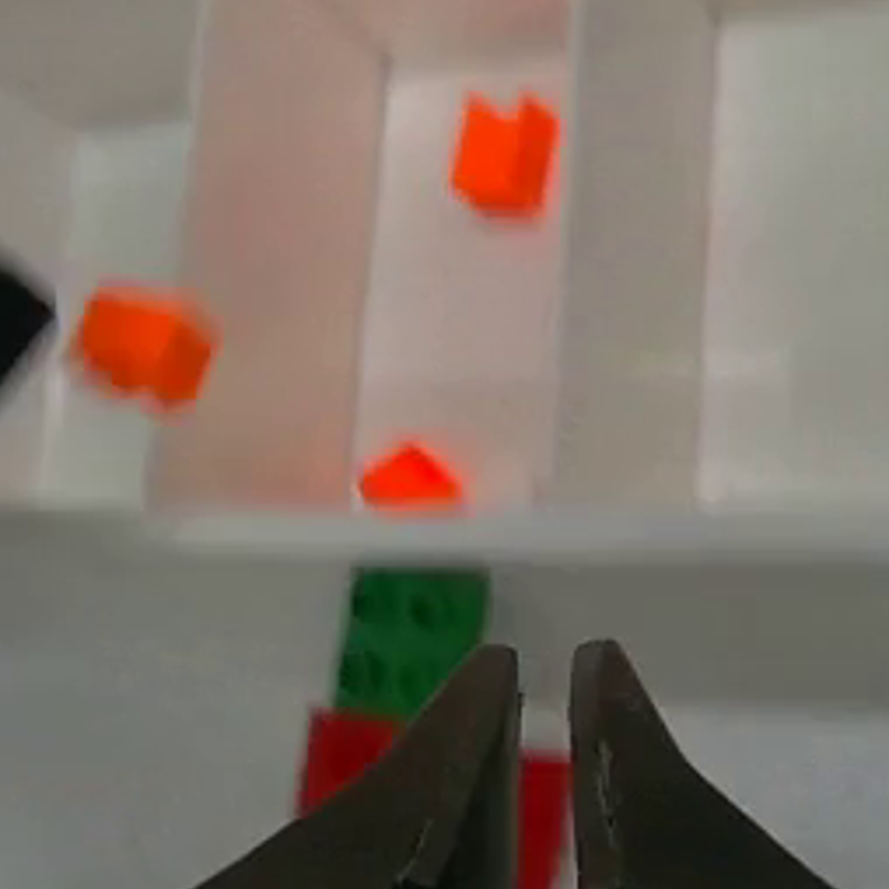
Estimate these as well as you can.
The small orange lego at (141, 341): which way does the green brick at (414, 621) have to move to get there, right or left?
left
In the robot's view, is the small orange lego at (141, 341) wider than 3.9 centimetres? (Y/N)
N
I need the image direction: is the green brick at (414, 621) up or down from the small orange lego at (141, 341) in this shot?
down
